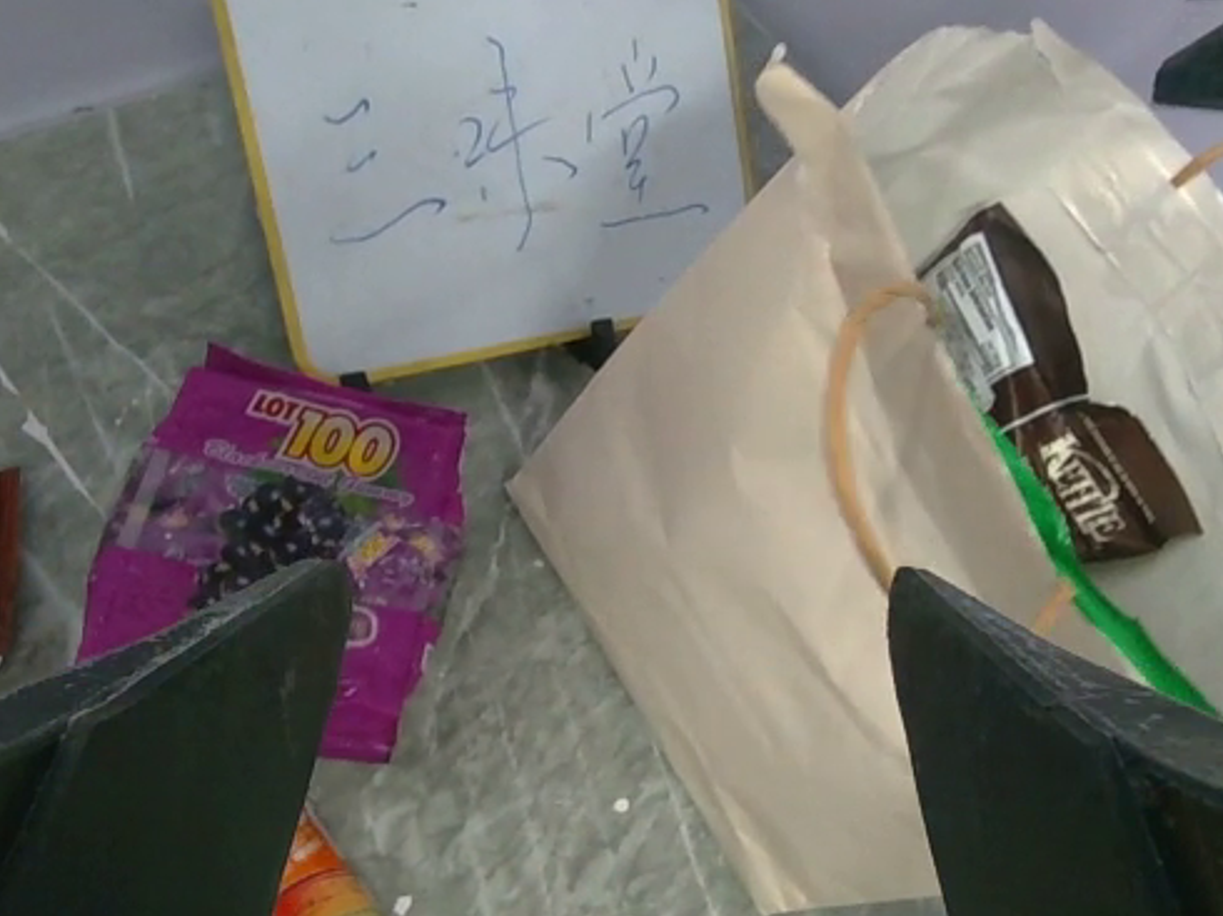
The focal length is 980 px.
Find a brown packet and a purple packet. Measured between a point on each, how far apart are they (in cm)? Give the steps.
Brown packet: at (992, 280), depth ≈ 43.4 cm
Purple packet: at (270, 467), depth ≈ 44.2 cm
Difference in the image plane ≈ 33.5 cm
Depth difference = 44.2 − 43.4 = 0.8 cm
Straight-line distance = √(difference in the image plane² + depth difference²) = √(33.5² + 0.8²) = 33.5 cm
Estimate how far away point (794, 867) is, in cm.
44.5
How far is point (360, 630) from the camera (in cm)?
42.3
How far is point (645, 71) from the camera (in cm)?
58.2
